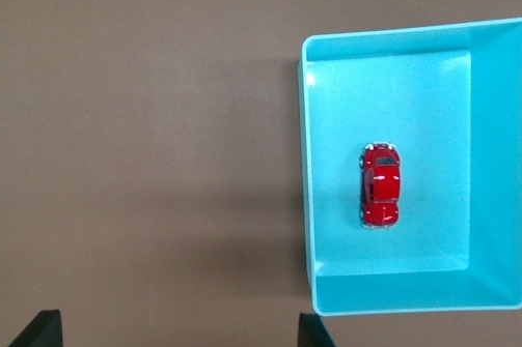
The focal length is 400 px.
(1) distance from camera to the blue box? Tell me briefly.
Solution: About 521 mm.
(2) how long is the red beetle toy
Tell me briefly.
Solution: Probably 110 mm.
(3) Along the viewing direction, how far away is the red beetle toy? Tell me briefly.
Solution: I'd estimate 509 mm.
